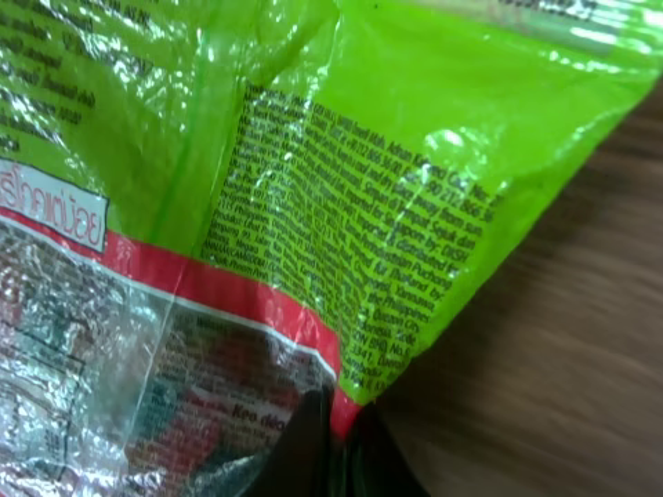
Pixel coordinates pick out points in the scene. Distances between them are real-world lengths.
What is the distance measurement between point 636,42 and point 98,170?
0.100m

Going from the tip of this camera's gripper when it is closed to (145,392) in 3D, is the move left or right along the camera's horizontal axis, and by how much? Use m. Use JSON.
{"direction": "left", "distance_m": 0.042}

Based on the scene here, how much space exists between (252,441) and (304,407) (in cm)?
2.5

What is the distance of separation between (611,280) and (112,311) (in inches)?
3.92

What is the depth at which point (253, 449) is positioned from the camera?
0.098 meters

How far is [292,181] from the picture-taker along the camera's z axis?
0.086 meters

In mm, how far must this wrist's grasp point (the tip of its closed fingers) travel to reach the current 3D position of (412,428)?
17

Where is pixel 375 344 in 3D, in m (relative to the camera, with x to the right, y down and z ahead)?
(0.007, 0.016, 0.076)

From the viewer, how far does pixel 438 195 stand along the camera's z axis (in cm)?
7.0

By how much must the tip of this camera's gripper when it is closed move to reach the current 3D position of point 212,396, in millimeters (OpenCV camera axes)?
(-27, -2, 3)

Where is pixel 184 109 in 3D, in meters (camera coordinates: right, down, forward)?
(-0.030, -0.028, 0.091)

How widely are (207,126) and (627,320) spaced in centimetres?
8.6

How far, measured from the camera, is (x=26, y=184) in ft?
0.323

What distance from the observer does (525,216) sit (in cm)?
7.1

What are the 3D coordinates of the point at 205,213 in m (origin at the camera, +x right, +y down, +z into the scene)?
(-0.026, -0.007, 0.093)

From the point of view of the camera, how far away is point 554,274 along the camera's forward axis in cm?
8.0

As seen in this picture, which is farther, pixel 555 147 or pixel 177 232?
pixel 177 232

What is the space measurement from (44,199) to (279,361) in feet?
0.203

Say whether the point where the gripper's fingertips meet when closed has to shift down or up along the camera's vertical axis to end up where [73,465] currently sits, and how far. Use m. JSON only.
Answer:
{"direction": "down", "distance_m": 0.018}

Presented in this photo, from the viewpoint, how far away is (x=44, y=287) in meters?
0.103

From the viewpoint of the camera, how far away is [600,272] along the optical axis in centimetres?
7.7

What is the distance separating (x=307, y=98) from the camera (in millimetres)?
83

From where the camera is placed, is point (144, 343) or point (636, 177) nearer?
point (636, 177)

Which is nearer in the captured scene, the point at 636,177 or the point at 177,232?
the point at 636,177
